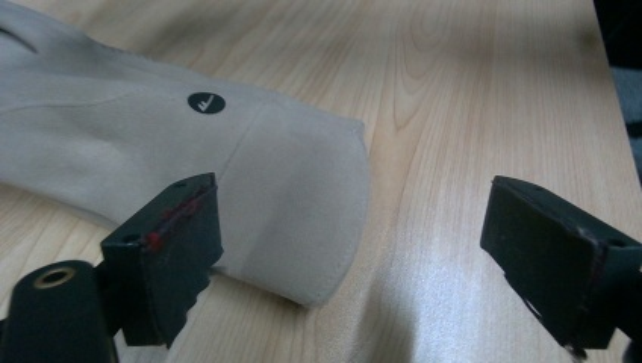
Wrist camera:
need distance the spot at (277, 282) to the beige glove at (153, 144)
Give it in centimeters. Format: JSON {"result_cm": 7.0}
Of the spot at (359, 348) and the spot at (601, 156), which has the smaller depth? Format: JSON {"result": "spot at (359, 348)"}
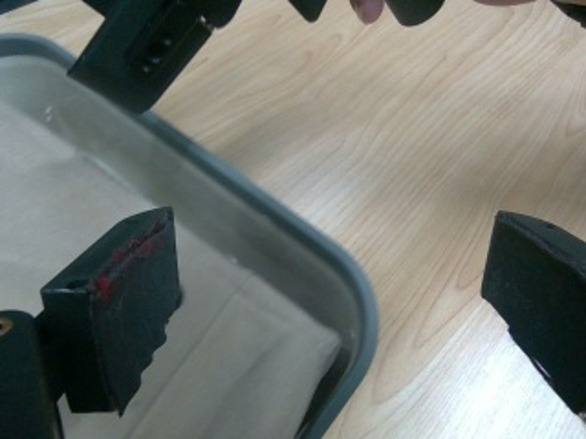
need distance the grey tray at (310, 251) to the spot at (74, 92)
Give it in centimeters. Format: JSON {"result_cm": 17.3}
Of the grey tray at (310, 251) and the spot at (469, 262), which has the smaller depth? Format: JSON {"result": "grey tray at (310, 251)"}
